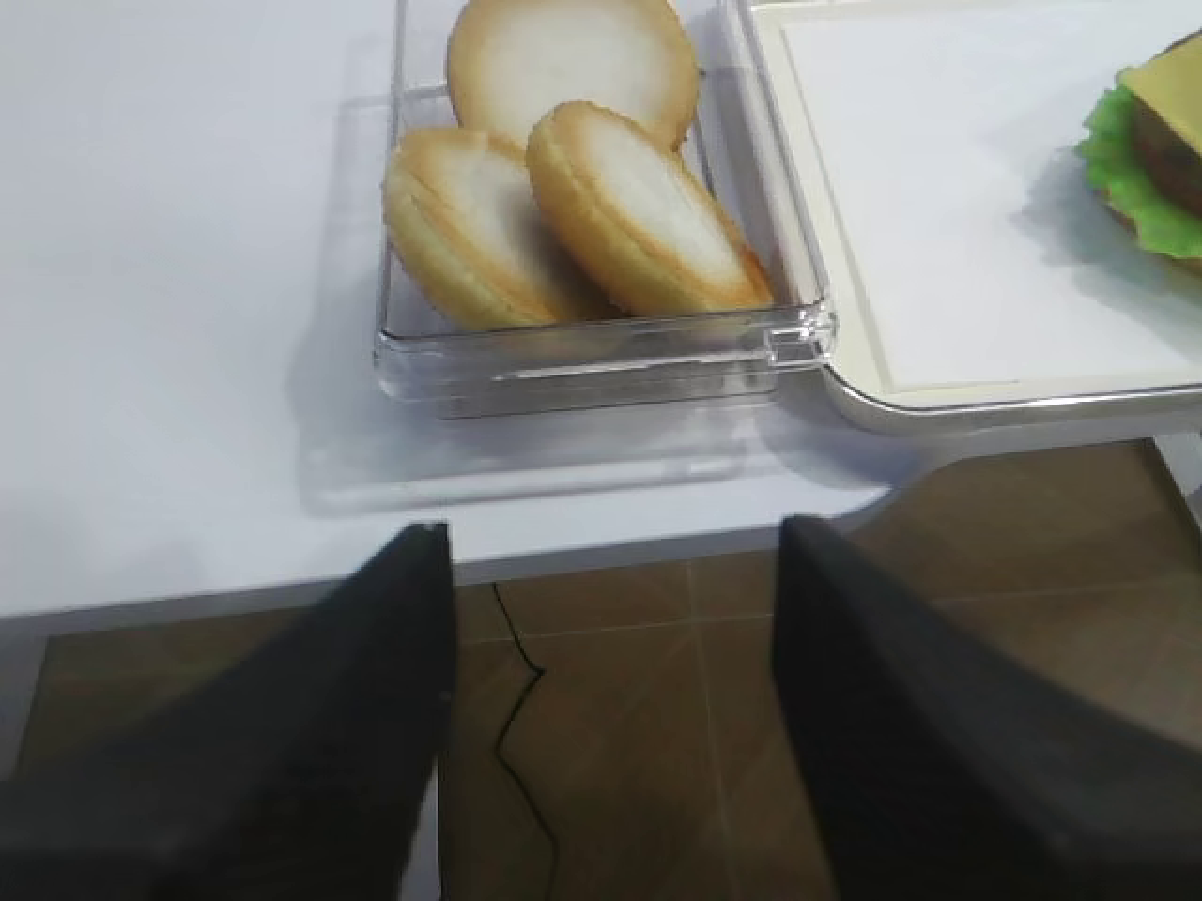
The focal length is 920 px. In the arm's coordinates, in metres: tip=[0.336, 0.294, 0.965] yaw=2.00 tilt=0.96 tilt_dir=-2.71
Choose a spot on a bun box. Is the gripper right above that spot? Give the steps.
Bun box: at (583, 350)
Going straight down, the gripper lands at: (608, 815)
Error right in the picture ~ -0.006 m
Error up in the picture ~ 0.115 m
Picture right, in the arm's axes = (cos(yaw), sin(yaw)) = (cos(2.00), sin(2.00)) = (-0.416, 0.909)
Picture up, in the arm's axes = (-sin(yaw), cos(yaw)) = (-0.909, -0.416)
Move = error right * picture right + error up * picture up = -0.006 * (-0.416, 0.909) + 0.115 * (-0.909, -0.416) = (-0.102, -0.053) m
New position = tip + move = (0.336, 0.294) + (-0.102, -0.053) = (0.234, 0.241) m
Distance to move = sqrt((-0.102)**2 + (-0.053)**2) = 0.115 m
Lined up (within 0.02 m)? 0.115 >= 0.02, so no
